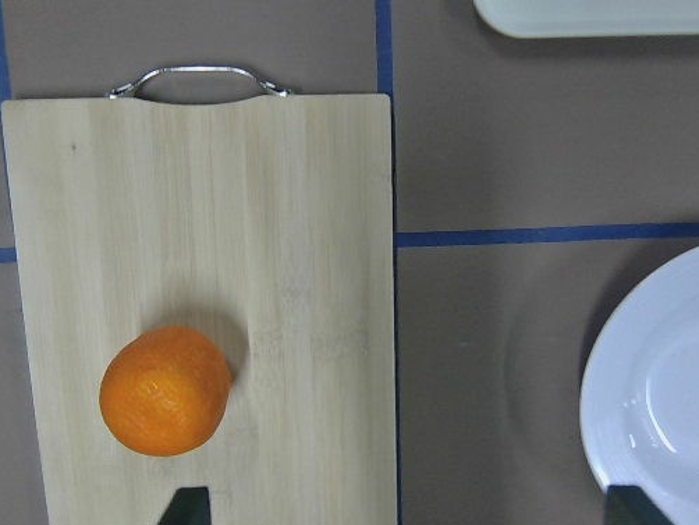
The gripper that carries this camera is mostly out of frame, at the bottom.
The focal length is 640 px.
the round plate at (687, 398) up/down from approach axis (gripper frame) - Down by 5.1 centimeters
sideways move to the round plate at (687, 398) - Right by 20.1 centimeters
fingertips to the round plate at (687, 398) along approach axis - 24.5 centimeters
